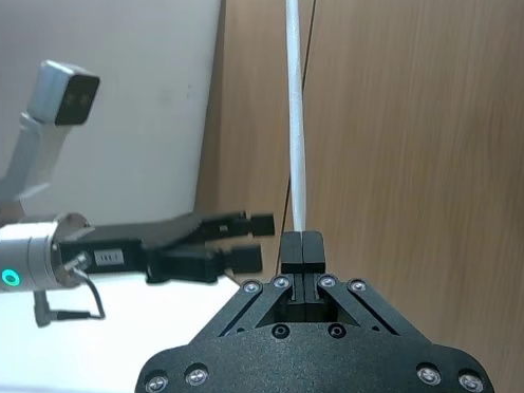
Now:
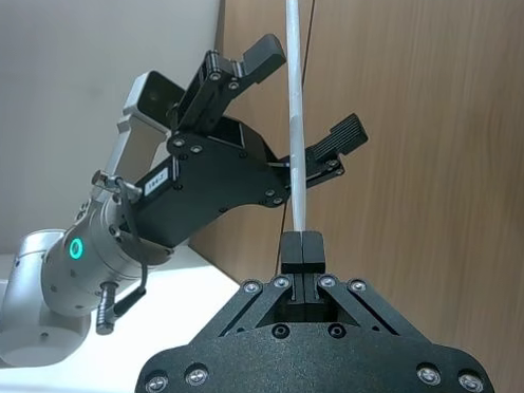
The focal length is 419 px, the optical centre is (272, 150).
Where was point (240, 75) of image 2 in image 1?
moved
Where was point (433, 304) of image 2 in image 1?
[434, 305]
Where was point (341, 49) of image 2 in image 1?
[342, 49]
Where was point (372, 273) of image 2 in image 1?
[372, 273]
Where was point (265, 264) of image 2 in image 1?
[265, 265]
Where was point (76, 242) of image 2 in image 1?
moved
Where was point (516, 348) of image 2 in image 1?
[516, 349]
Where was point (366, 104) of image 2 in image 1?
[366, 104]
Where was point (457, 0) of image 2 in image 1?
[458, 1]
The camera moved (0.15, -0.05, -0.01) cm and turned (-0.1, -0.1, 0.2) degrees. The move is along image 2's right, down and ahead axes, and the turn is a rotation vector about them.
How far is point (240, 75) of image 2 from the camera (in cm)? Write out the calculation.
Match in image 1: it moved, so can't triangulate
Depth by eye ≈ 22.6 cm
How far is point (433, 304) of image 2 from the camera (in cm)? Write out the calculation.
Match in image 1: (434, 305)
Lens distortion: small
Without the rotation = (434, 305) rotated by (0.1, 0.1, -0.2) degrees = (435, 304)
Parallax in x = 435 − 433 = 2 px, too small to triangulate
Depth by eye ≈ 49.2 cm
